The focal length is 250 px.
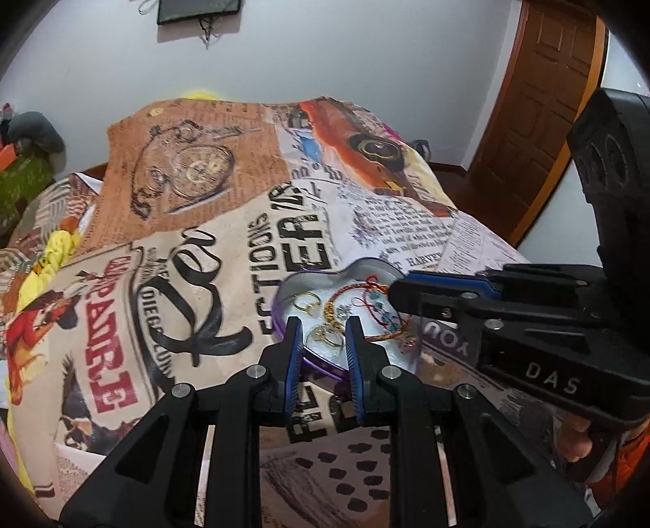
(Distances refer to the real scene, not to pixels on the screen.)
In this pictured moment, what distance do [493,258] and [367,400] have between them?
10.50 inches

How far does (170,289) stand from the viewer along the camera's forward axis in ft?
0.61

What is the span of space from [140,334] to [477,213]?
1971 millimetres

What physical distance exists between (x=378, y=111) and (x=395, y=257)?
148.5 centimetres

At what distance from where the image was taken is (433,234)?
0.873ft

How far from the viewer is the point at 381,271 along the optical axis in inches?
7.26

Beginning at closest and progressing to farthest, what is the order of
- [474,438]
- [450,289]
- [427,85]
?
[474,438], [450,289], [427,85]

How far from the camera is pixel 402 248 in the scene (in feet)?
0.80

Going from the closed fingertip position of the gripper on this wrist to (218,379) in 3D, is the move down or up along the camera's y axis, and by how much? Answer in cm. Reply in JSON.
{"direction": "down", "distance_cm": 3.8}

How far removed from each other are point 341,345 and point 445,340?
9.4cm

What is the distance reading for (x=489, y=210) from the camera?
1.63 metres

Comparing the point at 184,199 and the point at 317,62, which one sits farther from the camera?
the point at 317,62

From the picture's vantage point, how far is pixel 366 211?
26.9 centimetres

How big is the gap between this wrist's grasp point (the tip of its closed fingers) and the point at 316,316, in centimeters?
2.5

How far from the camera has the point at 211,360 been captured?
0.14 m

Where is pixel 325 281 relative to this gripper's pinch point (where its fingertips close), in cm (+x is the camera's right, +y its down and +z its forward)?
(0.0, -2.1, 4.4)

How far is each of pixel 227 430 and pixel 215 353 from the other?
0.10 m

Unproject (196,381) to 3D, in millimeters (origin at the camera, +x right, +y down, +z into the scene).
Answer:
(-83, 76, 130)

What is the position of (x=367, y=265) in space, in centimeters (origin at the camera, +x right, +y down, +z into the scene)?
(3.1, 0.2, 18.5)

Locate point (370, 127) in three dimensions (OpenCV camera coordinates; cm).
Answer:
(12.4, -37.2, 61.1)

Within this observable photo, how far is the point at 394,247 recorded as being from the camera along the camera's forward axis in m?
0.24

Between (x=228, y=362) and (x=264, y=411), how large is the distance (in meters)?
0.09

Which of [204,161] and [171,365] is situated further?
[204,161]

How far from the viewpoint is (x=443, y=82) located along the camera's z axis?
4.099 ft

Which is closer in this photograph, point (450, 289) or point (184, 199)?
point (450, 289)

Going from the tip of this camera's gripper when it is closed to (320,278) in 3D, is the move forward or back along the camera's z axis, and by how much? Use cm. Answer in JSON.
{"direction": "forward", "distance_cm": 4.2}

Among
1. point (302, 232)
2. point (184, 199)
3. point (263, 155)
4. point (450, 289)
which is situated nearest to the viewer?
point (450, 289)
